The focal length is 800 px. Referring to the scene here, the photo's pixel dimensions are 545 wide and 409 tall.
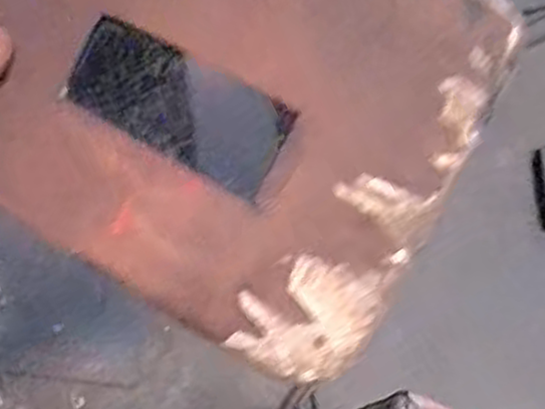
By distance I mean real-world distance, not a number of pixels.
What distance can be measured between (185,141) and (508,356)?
4.020ft

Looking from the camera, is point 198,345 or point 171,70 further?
point 198,345

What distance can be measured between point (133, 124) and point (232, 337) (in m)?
0.092

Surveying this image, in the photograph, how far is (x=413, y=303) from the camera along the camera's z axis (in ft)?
4.703

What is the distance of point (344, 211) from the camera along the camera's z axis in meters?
0.295

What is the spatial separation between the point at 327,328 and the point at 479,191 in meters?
1.198

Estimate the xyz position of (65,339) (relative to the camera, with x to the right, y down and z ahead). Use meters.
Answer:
(-0.362, 0.236, 1.376)

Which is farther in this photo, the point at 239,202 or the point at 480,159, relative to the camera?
the point at 480,159

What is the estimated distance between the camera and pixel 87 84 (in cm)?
31.9

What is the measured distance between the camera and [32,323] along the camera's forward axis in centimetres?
137.7

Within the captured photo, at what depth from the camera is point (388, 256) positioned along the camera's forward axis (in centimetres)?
29.0

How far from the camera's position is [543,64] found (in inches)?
59.37

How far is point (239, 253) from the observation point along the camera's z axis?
30.4 cm

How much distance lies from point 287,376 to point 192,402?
1101 mm

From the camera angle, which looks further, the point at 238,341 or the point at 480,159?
the point at 480,159

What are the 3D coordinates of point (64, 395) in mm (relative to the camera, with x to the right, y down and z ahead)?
(-358, 329, 1355)

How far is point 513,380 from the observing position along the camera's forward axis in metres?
1.416

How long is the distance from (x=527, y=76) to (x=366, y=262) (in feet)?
4.238

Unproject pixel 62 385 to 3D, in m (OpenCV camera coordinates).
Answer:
(-0.363, 0.313, 1.361)

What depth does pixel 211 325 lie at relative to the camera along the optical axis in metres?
0.305

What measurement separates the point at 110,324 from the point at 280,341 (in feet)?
3.739
